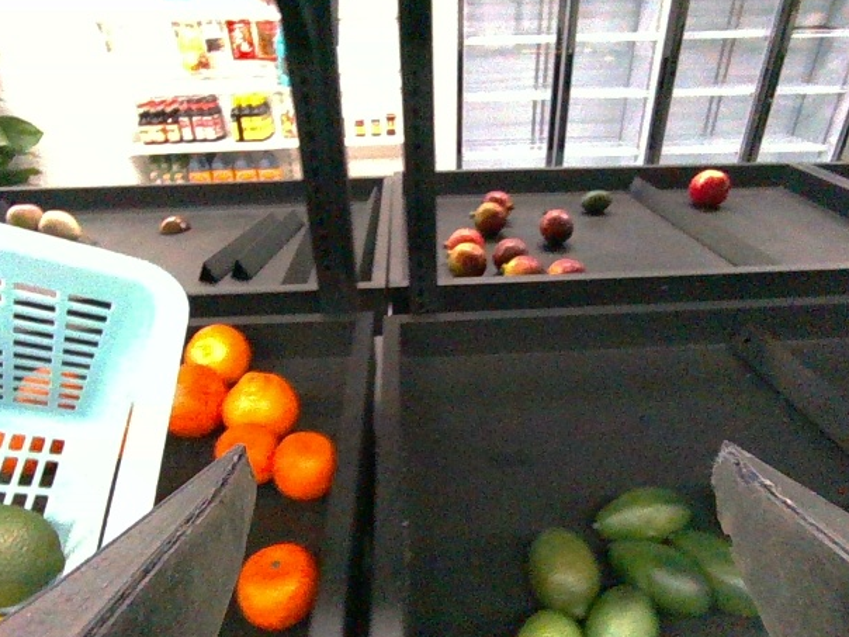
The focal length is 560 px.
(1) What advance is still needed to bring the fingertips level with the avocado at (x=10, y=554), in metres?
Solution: about 0.147 metres
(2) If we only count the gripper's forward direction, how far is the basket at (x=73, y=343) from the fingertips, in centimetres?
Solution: about 26.2 centimetres
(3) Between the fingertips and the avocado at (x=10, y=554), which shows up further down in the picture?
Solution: the avocado at (x=10, y=554)
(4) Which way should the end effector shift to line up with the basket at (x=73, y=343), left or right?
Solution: left
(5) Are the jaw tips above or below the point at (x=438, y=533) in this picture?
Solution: above
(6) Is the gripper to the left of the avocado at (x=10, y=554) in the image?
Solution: no
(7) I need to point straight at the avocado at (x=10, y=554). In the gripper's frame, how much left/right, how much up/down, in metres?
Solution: left by 0.259 metres, then down by 0.213 metres
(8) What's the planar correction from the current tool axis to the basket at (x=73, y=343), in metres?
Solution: left by 0.259 metres, then down by 0.134 metres
